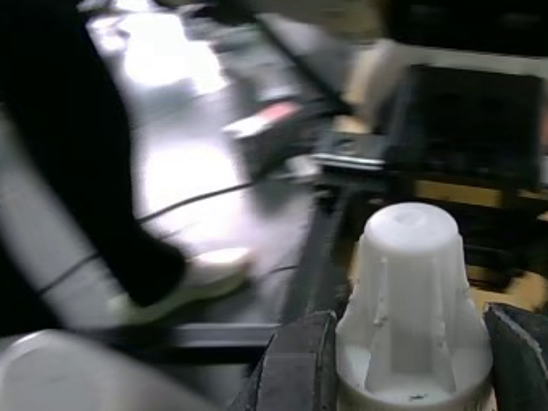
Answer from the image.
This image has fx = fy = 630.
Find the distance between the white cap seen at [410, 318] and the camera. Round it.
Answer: 9 centimeters.
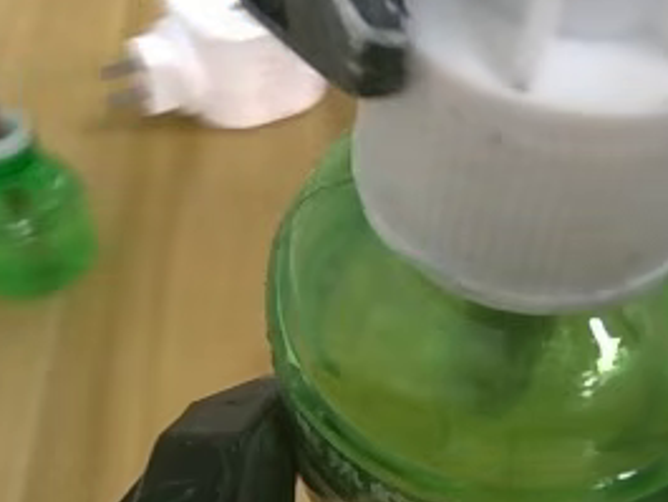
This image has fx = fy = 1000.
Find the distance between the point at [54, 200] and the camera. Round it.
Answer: 30 centimeters.
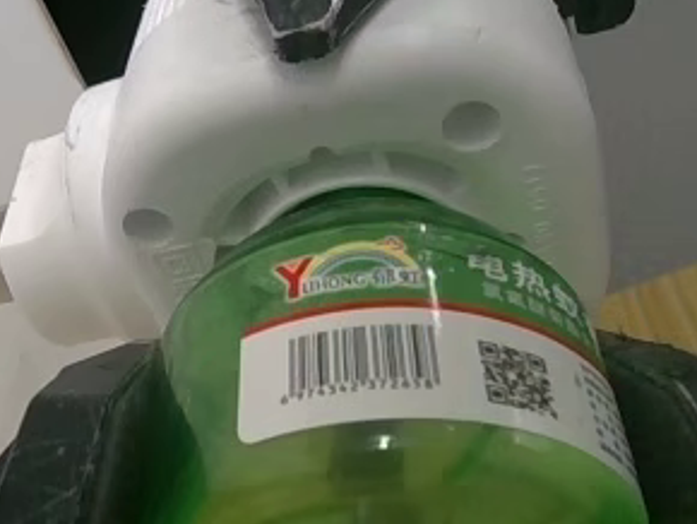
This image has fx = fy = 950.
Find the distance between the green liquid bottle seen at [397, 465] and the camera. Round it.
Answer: 7 centimeters.
